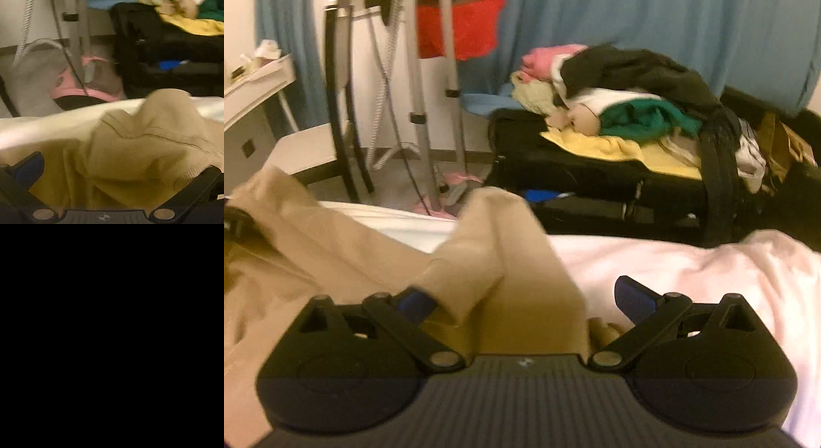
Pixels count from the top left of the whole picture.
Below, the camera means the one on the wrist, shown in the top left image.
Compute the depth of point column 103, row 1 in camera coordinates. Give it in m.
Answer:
~0.771 metres
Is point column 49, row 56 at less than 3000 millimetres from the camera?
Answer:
yes
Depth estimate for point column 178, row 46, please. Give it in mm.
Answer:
~605 millimetres
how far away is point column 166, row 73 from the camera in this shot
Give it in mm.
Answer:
~667 millimetres
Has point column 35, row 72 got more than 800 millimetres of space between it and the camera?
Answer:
yes
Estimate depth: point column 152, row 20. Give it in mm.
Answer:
~652 millimetres
